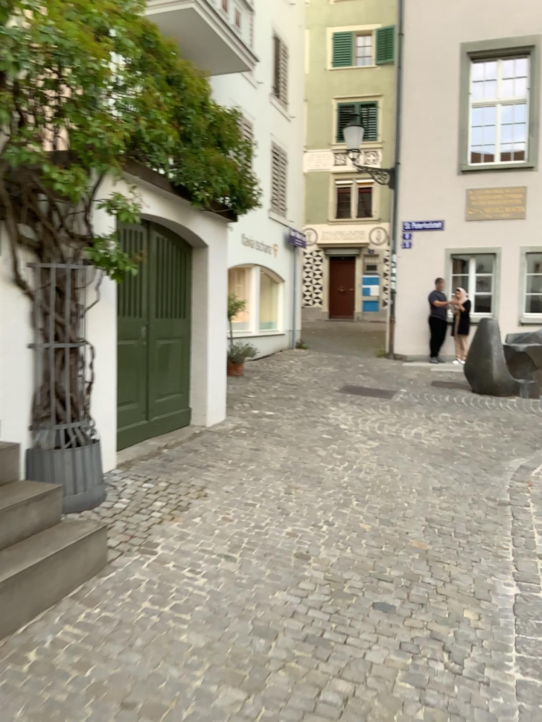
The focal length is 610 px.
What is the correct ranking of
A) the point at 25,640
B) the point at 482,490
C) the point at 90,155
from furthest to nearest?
the point at 482,490 → the point at 90,155 → the point at 25,640

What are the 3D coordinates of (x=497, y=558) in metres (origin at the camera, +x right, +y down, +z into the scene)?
(1.33, 1.19, 3.60)

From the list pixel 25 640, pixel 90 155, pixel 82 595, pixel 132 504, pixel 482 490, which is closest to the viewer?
pixel 25 640

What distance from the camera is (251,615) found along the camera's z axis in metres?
2.71

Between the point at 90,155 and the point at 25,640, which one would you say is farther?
the point at 90,155

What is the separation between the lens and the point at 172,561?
3.14 m

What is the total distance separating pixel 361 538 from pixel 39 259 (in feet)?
8.32

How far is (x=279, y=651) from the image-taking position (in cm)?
247

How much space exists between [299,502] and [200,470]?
88cm

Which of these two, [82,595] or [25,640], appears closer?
[25,640]

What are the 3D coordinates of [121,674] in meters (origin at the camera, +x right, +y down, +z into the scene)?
(-0.56, 1.17, 2.25)

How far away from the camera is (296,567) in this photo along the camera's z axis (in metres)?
3.20

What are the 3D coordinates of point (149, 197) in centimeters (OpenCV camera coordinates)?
(-96, -127, 477)

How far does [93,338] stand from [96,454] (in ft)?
2.64

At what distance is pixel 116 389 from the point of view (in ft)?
14.5

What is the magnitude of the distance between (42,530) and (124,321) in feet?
6.74

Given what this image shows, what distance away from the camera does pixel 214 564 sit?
315 cm

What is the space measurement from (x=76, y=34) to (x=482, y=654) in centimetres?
359

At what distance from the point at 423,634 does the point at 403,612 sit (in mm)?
181

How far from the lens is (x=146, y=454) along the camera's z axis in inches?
194

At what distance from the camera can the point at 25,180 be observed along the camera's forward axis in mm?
3443

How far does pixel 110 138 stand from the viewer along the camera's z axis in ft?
11.8
